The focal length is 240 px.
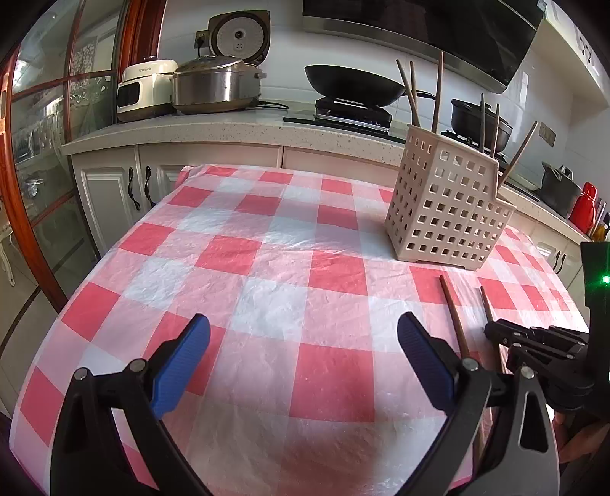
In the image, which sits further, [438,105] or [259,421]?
[438,105]

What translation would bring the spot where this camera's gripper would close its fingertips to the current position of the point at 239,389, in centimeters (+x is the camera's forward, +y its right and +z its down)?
(0.0, -4.2, 5.6)

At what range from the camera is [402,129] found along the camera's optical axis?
2.623 feet

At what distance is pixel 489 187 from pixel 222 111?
0.714 metres

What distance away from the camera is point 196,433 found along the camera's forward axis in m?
0.100

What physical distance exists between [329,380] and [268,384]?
4.2 cm

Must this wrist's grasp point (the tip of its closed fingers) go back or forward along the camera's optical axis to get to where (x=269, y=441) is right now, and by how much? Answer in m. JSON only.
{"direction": "back", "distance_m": 0.025}

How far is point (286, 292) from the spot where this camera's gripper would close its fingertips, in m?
0.076

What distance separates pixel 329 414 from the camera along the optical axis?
0.124 m

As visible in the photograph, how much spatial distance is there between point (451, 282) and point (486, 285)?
67mm

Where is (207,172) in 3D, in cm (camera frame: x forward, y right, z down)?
(41.6, -19.0, -15.5)

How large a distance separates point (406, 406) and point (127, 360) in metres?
0.206

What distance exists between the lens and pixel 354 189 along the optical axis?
1.393 ft

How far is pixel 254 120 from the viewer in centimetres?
43.5

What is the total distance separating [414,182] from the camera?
0.736ft

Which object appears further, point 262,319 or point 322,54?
point 322,54

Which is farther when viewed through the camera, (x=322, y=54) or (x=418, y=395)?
(x=322, y=54)

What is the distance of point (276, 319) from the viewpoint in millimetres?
181

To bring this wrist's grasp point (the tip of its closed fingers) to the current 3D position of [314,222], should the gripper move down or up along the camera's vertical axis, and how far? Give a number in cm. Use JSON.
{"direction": "up", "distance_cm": 7.2}

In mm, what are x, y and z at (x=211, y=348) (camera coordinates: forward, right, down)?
(152, -67, 71)

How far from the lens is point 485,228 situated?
0.222m

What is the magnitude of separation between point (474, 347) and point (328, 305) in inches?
6.03

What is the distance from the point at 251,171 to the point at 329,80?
35.2 centimetres

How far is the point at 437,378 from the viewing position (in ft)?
0.229

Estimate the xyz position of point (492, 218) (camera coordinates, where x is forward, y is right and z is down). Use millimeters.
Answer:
(213, 225, -39)

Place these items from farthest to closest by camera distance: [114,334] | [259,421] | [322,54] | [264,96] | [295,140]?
[264,96], [322,54], [295,140], [114,334], [259,421]

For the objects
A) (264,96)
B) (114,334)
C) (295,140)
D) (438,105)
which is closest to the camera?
(114,334)
